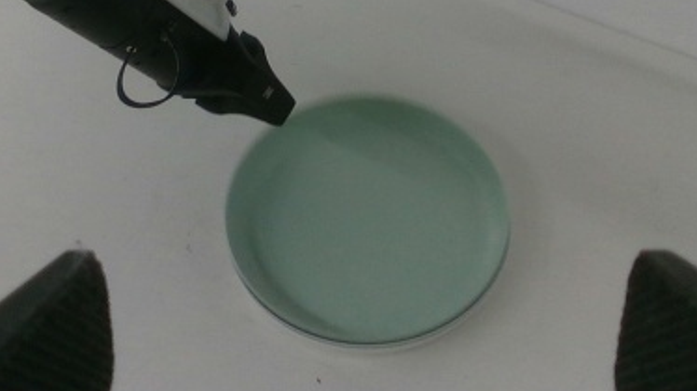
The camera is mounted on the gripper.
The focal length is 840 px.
- Width across the mint green bowl, please.
(a) 28 inches
(b) 54 inches
(c) 14 inches
(d) 7 inches
- (d) 7 inches
- How far away does the mint green bowl sit from the point where this was shot?
(a) 15 inches
(b) 22 inches
- (b) 22 inches
